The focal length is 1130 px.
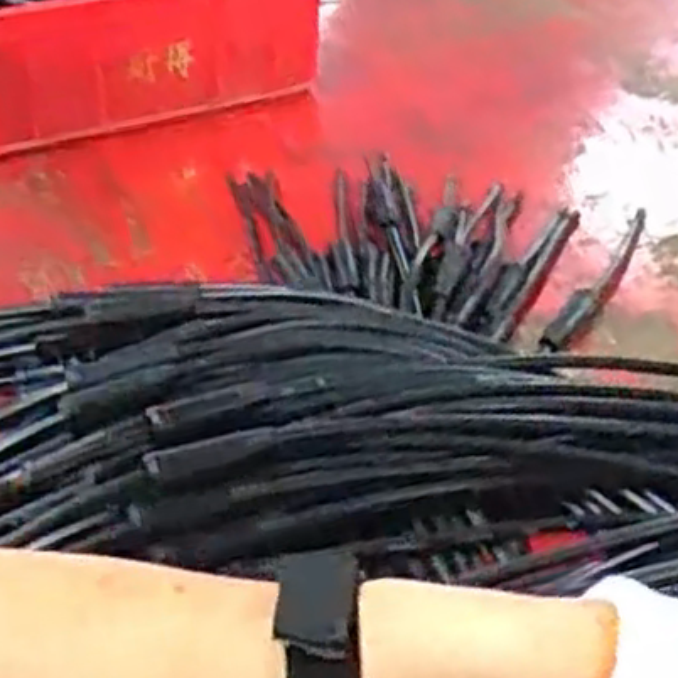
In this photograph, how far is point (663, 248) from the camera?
0.990 m

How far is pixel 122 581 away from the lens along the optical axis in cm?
33.9

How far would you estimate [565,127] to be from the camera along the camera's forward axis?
1360mm

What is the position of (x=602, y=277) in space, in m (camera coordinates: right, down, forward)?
(0.216, -0.051, 0.949)

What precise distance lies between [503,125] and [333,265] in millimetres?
571

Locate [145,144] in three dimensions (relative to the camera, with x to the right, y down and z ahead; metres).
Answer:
(-0.205, -0.207, 1.186)

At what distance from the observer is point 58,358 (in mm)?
767

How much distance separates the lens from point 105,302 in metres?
0.769

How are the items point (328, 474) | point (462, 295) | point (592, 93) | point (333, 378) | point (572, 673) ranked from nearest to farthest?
point (572, 673) < point (328, 474) < point (333, 378) < point (462, 295) < point (592, 93)

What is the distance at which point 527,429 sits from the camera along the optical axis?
0.671 meters

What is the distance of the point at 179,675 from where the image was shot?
320 mm

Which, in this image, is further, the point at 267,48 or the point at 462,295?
the point at 267,48

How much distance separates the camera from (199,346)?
2.373 ft

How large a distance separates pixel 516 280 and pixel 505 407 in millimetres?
254

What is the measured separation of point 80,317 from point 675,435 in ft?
1.276

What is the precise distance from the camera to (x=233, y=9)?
115.8 centimetres

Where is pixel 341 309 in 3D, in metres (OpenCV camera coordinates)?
(0.001, -0.020, 0.772)

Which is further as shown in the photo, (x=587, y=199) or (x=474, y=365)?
(x=587, y=199)

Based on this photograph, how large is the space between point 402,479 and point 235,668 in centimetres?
32.3

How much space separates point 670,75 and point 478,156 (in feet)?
0.838

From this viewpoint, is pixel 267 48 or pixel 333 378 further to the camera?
pixel 267 48

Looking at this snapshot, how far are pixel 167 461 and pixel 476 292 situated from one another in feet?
1.120

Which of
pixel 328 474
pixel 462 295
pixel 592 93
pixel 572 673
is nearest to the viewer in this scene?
pixel 572 673
